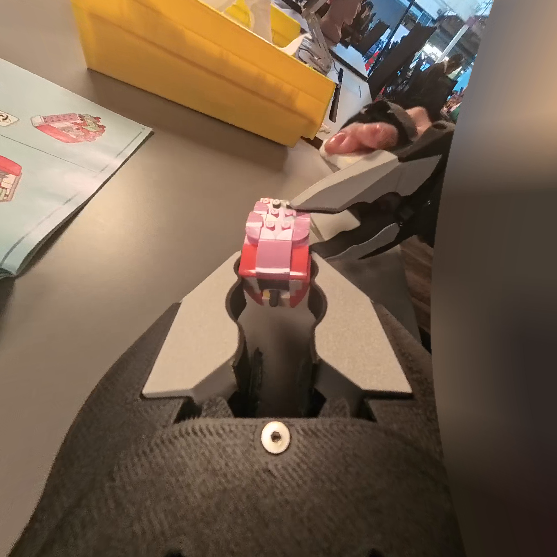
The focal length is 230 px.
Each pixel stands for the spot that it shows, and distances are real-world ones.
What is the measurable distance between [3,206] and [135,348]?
0.148 meters

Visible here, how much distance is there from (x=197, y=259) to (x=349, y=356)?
147mm

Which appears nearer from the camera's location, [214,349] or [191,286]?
[214,349]

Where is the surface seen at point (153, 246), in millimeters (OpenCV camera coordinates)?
(-93, -24, 173)

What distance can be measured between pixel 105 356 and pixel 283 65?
0.341 metres

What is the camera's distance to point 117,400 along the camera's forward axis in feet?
0.198

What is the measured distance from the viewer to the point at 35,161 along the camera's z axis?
16.7 cm

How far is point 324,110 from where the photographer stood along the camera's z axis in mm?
326

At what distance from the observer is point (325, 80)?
0.962 ft

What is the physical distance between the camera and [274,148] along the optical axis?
357 millimetres

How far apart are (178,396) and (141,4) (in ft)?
1.125

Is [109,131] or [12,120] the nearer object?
[12,120]

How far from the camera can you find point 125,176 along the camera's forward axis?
7.80 inches

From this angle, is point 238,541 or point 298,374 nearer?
point 238,541

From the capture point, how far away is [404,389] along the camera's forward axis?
6.4cm

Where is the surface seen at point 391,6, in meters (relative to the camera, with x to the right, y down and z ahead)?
(1.909, -4.596, 3.949)

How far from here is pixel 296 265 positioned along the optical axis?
4.33 inches

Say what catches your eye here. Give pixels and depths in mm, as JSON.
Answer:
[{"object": "open instruction booklet", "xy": [60, 168], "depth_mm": 172}, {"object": "yellow bin", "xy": [195, 69], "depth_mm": 268}]
